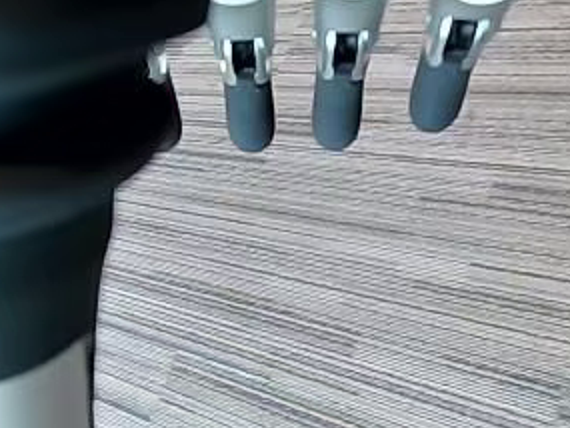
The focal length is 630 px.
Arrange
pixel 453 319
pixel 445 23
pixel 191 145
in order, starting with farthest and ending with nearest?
1. pixel 191 145
2. pixel 453 319
3. pixel 445 23

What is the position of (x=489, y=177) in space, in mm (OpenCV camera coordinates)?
(212, -37, 698)

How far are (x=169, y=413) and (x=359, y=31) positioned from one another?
0.704 meters

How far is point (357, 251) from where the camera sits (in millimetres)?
739

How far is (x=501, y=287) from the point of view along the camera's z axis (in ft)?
2.138

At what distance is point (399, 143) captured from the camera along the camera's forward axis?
766mm

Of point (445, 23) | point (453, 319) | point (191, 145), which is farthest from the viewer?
point (191, 145)

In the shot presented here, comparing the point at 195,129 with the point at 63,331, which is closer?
the point at 63,331

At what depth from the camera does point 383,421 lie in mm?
654

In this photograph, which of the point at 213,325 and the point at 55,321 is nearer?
the point at 55,321

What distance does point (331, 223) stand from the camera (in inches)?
30.27

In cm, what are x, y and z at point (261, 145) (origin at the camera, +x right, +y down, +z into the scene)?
(-0.8, -2.1, 19.6)

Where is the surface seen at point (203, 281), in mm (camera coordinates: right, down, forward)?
(-109, 89, 823)

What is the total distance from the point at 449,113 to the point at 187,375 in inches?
25.85

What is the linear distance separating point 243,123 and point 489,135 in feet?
1.918

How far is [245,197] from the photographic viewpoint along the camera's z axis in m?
0.846

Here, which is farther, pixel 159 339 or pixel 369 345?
pixel 159 339

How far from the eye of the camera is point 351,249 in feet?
2.440

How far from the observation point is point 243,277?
0.797m

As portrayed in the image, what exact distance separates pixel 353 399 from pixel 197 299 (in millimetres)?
252

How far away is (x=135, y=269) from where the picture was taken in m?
0.884

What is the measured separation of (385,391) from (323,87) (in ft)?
1.814

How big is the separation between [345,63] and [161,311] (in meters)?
0.719
